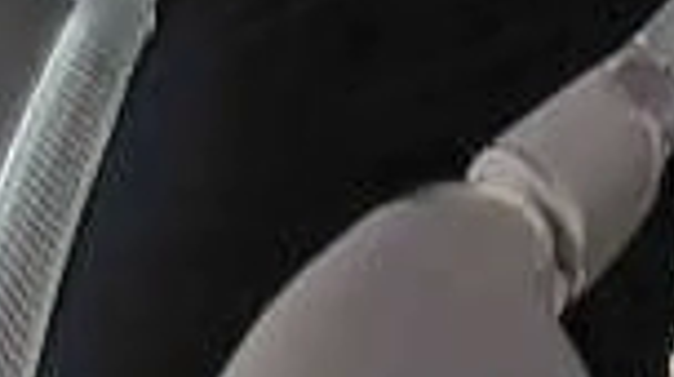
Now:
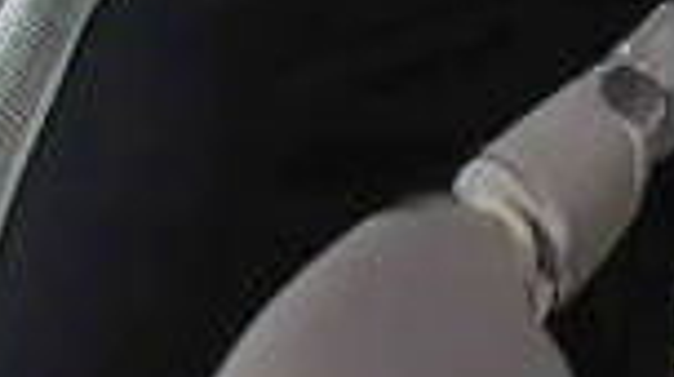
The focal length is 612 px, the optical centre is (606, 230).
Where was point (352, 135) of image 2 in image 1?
[413, 152]
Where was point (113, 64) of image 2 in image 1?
[163, 102]
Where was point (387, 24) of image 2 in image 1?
[441, 38]
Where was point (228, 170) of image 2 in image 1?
[289, 198]
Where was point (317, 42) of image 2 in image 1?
[370, 62]
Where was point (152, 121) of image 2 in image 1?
[208, 156]
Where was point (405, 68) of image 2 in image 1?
[462, 81]
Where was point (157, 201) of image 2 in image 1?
[218, 234]
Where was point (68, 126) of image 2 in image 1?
[123, 167]
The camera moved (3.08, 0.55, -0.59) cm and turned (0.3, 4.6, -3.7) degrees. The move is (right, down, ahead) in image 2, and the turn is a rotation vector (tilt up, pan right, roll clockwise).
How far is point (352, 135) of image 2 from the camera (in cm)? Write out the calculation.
Same point in image 1: (413, 152)
Lens distortion: too large to triangulate
Depth ≈ 92.8 cm
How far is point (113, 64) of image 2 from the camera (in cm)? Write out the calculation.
Same point in image 1: (163, 102)
Lens distortion: too large to triangulate
Depth ≈ 114.4 cm
